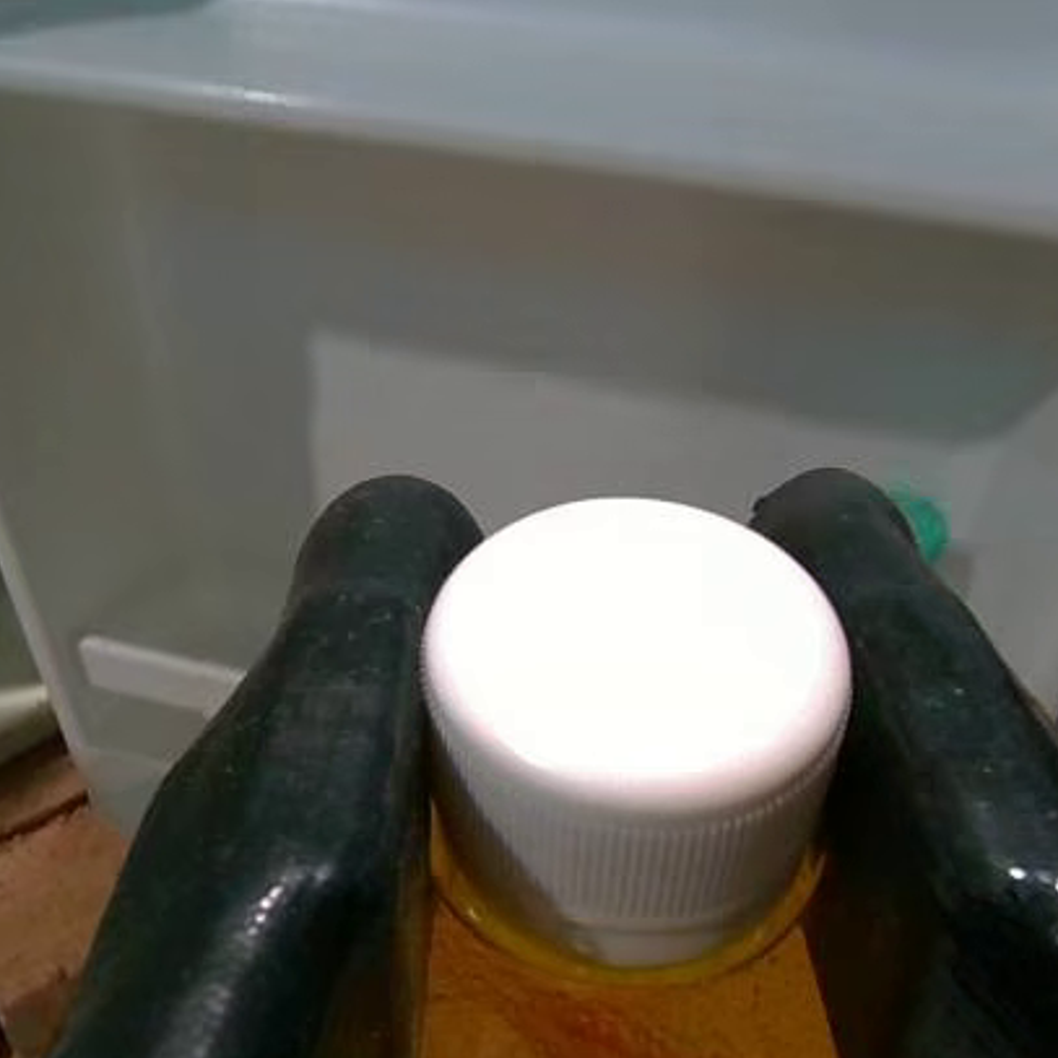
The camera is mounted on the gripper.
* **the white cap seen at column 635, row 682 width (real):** 2.5 cm
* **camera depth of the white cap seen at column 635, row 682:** 6.5 cm
